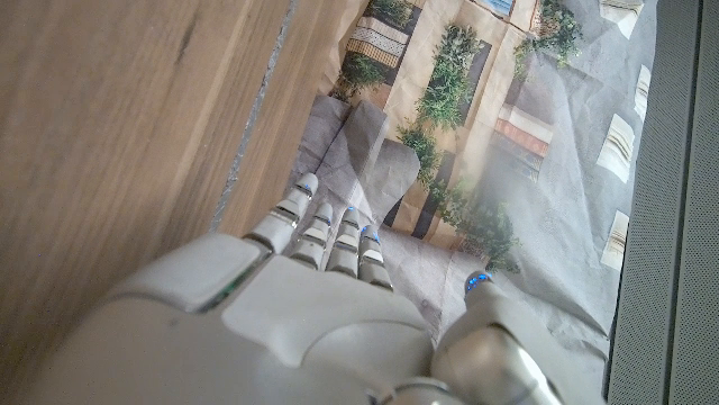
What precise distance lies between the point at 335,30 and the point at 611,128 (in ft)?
2.300

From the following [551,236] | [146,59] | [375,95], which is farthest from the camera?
[551,236]

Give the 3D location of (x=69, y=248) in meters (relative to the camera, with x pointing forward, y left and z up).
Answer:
(0.115, 0.135, -0.015)

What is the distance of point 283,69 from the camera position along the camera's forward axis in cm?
31.4

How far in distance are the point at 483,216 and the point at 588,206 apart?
290 millimetres

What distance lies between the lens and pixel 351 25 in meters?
0.575

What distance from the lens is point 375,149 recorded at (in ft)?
1.790

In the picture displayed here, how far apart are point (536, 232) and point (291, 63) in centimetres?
59.8

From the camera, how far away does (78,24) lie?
9.4cm

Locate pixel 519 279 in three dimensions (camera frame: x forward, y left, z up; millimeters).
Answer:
(583, -361, -145)

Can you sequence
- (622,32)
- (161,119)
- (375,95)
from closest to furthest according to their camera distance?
(161,119) → (375,95) → (622,32)

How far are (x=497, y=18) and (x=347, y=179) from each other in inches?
20.21

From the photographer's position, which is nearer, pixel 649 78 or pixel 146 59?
pixel 146 59

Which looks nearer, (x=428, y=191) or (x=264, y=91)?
(x=264, y=91)

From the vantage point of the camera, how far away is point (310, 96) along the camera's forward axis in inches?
19.63

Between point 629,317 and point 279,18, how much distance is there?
1.664 m

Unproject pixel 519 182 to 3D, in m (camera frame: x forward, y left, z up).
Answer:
(0.584, -0.361, 0.062)

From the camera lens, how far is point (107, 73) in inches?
4.30

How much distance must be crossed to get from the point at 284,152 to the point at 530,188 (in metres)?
0.551

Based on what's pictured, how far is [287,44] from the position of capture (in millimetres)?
299

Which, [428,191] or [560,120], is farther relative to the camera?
[560,120]

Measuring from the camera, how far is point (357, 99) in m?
0.543

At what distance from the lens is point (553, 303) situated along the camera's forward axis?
0.595 m
